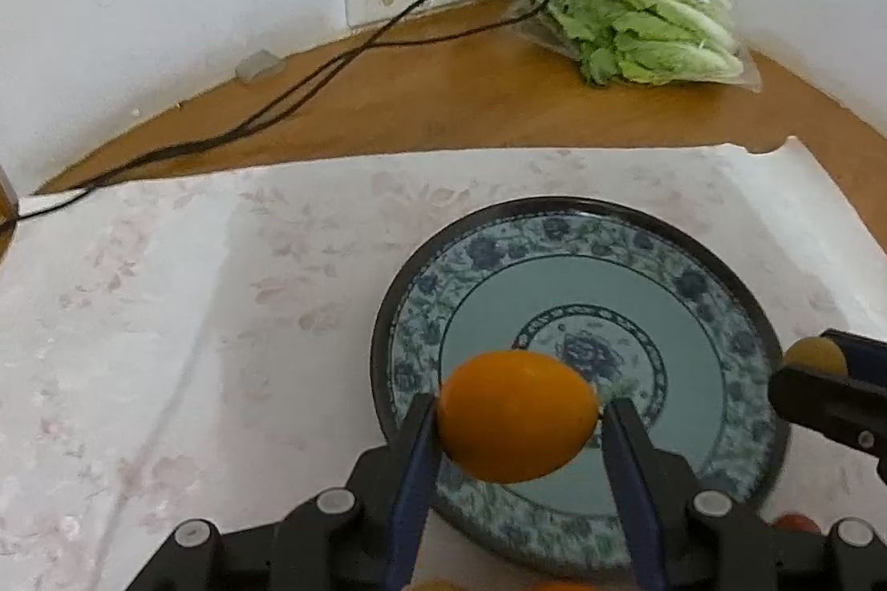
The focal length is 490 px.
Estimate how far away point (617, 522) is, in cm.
15.9
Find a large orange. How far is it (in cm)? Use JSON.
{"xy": [514, 413], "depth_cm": 10.1}
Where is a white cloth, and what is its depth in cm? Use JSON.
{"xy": [167, 358], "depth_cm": 17.6}
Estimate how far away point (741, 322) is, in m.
0.22
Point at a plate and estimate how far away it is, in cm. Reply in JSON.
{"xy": [599, 286], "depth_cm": 22.9}
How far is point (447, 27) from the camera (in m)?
0.42
